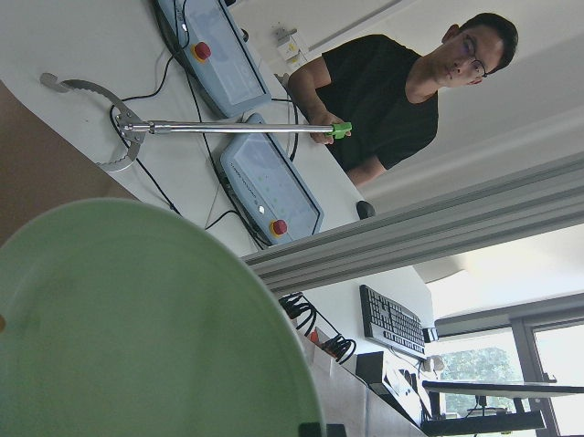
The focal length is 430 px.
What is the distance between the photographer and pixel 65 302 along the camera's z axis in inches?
8.59

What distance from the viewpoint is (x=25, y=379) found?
213mm

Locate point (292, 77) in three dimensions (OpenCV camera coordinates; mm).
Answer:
(0, -470, 1415)

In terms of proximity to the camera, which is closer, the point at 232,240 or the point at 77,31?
the point at 77,31

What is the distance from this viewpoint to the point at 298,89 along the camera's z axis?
136.6 centimetres

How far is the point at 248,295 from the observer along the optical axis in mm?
201

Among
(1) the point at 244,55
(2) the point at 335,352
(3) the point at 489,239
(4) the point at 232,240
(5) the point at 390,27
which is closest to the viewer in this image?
(3) the point at 489,239

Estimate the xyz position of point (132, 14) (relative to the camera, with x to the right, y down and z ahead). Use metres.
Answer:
(-0.267, -0.342, 0.712)

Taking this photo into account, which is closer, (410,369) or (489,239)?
(489,239)

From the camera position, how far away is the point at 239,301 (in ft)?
0.667

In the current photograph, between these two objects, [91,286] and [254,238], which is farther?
[254,238]

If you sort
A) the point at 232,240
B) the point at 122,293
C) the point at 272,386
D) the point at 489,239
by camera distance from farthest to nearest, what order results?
the point at 232,240, the point at 489,239, the point at 122,293, the point at 272,386

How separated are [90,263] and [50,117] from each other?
39.1cm

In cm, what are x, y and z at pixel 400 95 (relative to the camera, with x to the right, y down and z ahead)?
(37.5, -42.6, 146.9)

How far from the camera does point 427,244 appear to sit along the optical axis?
42.0cm

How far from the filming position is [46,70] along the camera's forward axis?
538mm

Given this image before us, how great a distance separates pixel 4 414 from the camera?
209 mm

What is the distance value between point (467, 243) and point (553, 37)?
2.166m

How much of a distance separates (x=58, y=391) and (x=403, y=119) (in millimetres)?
1450

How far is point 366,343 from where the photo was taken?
1107mm

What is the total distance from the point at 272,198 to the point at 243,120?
0.588 feet

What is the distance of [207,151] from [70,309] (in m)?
0.581

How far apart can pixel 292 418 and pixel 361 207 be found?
3.917 feet
